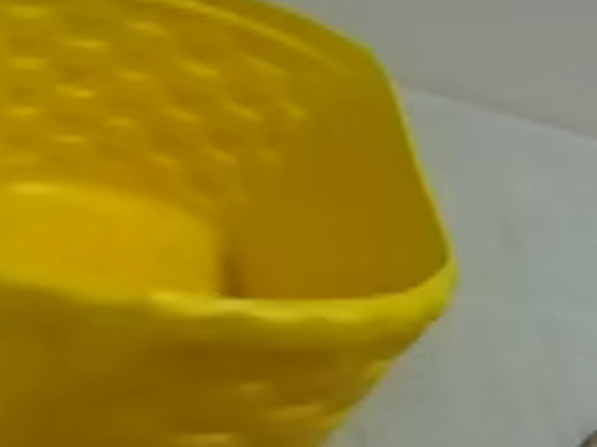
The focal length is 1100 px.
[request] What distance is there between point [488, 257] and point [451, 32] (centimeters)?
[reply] My estimate is 19.6 centimeters.
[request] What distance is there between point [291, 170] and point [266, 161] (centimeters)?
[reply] My estimate is 1.7 centimeters.
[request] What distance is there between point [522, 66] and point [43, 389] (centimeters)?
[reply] My estimate is 50.5 centimeters.
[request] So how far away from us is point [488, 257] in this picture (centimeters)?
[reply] Around 56.8 centimeters.
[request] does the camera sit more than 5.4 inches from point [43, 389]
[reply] yes
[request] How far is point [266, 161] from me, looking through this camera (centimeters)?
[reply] Close to 49.3 centimeters.
